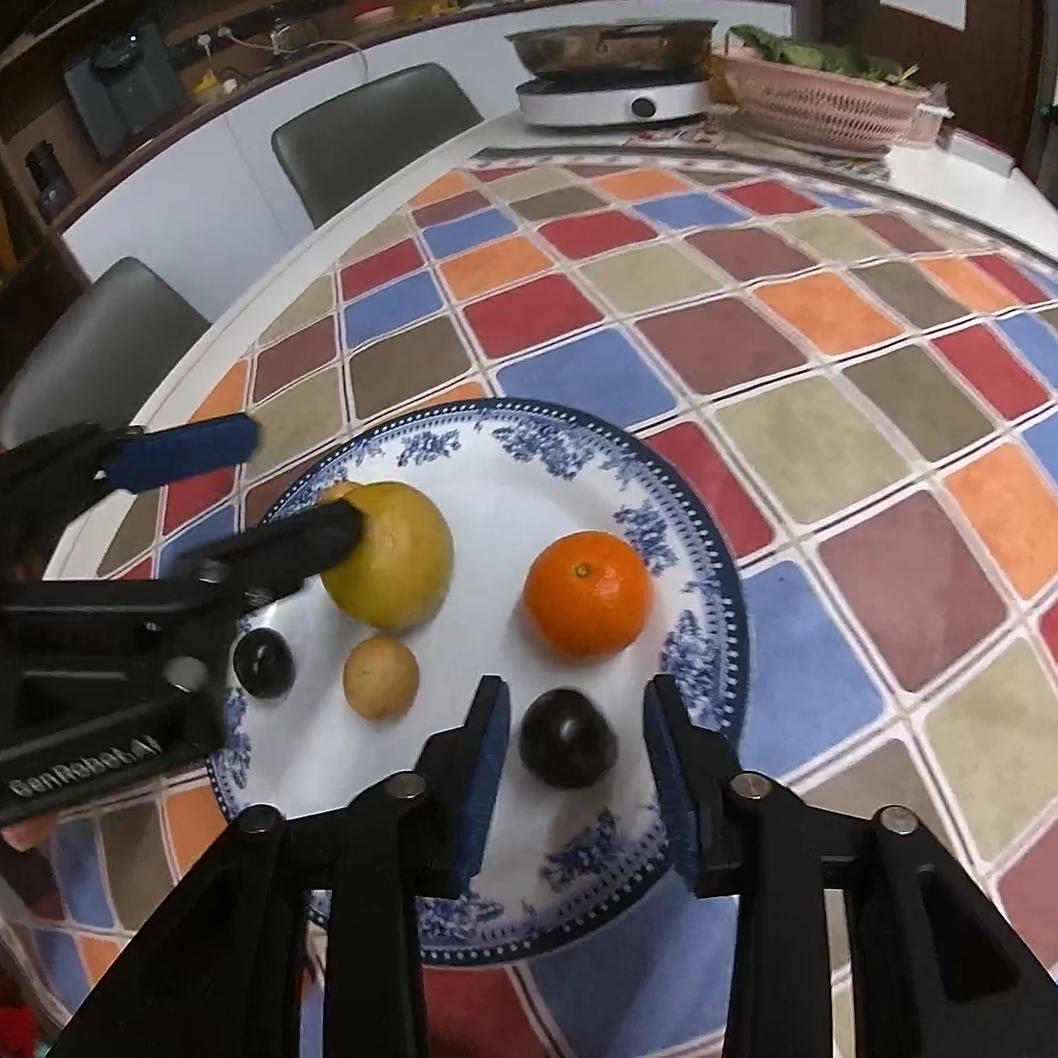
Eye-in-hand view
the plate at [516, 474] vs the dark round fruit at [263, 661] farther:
the plate
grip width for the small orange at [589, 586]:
38 mm
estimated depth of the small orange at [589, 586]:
146 mm
